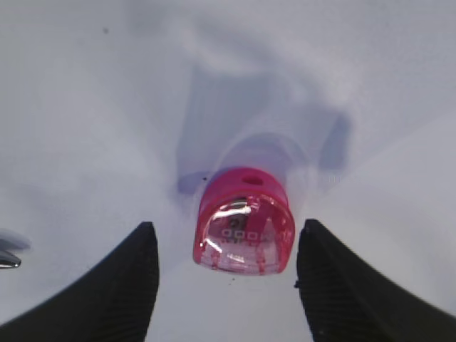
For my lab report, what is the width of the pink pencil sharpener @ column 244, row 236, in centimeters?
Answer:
roughly 3.6 centimeters
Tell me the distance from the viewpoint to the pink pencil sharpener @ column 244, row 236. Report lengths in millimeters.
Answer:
roughly 129 millimeters
